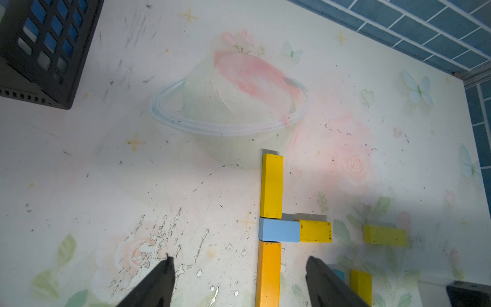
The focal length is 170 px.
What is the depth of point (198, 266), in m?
0.225
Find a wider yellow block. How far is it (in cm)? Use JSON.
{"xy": [316, 231], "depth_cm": 26.6}
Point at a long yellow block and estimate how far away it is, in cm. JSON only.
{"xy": [270, 248], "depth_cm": 24.1}
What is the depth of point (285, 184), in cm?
28.1
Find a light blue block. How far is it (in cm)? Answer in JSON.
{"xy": [277, 230], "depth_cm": 24.7}
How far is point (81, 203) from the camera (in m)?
0.201
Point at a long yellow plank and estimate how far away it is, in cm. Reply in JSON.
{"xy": [360, 278], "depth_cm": 27.6}
